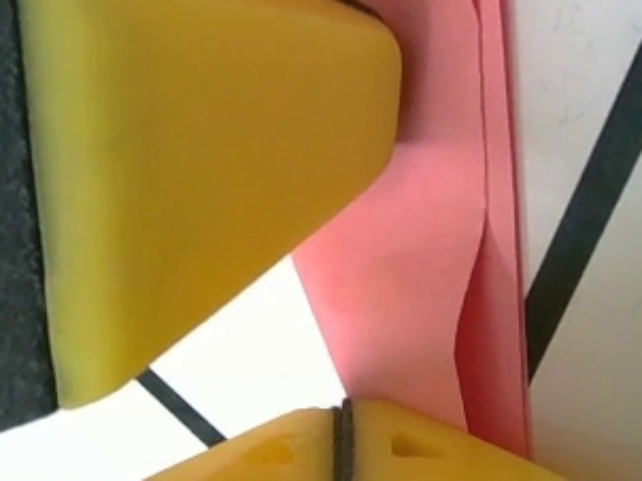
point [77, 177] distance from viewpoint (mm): 57
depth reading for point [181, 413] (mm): 122
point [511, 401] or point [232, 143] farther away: point [511, 401]
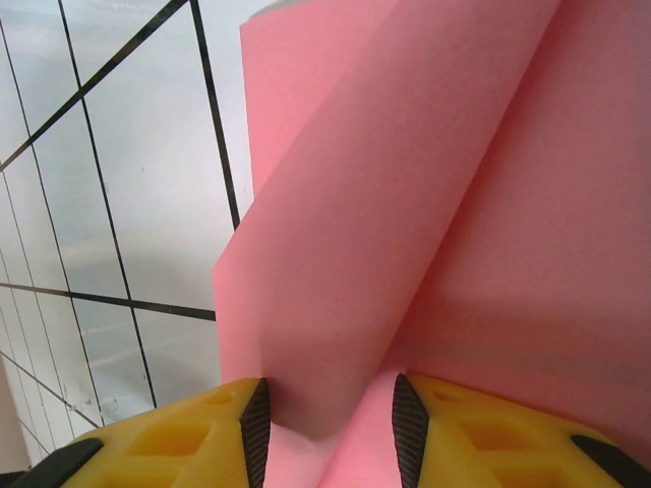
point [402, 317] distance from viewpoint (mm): 88
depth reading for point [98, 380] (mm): 261
